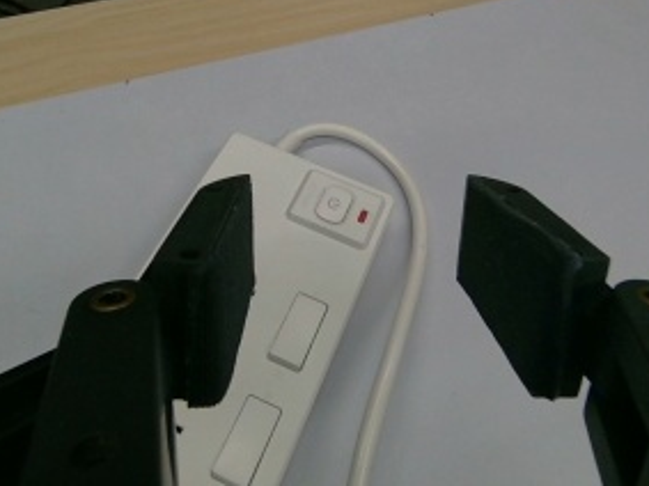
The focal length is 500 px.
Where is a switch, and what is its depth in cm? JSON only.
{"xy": [306, 312], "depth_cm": 20.2}
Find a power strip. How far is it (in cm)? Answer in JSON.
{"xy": [319, 214], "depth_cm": 22.1}
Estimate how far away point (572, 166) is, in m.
0.28
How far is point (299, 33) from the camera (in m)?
0.34
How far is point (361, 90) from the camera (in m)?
0.29
